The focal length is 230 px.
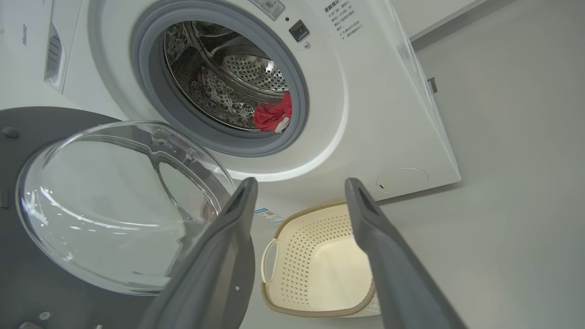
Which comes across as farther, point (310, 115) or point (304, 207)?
point (304, 207)

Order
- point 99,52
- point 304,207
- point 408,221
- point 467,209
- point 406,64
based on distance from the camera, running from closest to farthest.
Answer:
1. point 406,64
2. point 99,52
3. point 467,209
4. point 408,221
5. point 304,207

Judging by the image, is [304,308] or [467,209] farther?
[304,308]

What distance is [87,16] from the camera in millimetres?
311

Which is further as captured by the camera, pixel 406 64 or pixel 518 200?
pixel 518 200

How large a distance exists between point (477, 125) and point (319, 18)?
48.6cm

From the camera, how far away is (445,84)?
655 mm

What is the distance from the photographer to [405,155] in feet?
1.368

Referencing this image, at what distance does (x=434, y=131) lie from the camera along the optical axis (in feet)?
1.196

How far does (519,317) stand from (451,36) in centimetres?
82.4

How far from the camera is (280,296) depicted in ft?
1.583

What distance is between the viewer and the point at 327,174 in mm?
494

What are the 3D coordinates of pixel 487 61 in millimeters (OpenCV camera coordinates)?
(540, -279, 601)

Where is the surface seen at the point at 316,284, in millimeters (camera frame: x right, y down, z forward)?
(62, 303, 554)

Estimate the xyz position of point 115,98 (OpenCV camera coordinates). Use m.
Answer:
(-0.343, -0.122, 0.427)

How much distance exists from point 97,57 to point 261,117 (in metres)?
0.315

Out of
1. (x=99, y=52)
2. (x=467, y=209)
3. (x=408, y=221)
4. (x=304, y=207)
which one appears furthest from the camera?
(x=304, y=207)

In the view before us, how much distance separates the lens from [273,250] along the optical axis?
0.549 meters

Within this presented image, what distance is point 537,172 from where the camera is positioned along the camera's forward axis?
1.283 feet

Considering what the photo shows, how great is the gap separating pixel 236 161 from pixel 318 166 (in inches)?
7.93

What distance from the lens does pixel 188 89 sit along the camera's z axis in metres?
0.528

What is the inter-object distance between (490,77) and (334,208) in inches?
21.16

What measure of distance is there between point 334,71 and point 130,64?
34.1cm
